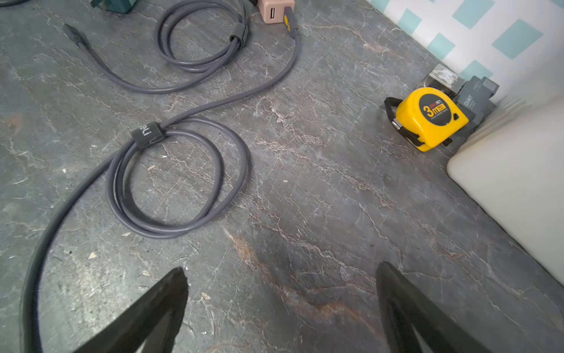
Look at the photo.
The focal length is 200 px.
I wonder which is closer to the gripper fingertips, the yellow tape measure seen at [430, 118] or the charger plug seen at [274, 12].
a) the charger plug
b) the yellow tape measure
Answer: b) the yellow tape measure
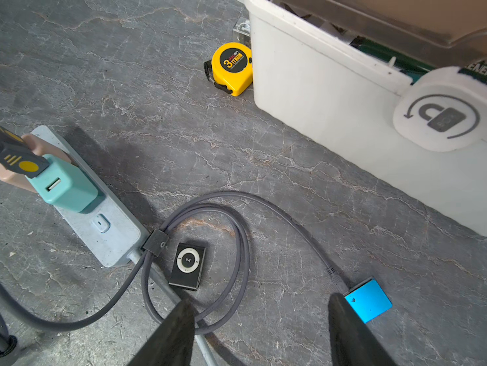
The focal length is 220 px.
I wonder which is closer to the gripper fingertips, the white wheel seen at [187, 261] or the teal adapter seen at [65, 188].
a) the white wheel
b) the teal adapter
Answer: a) the white wheel
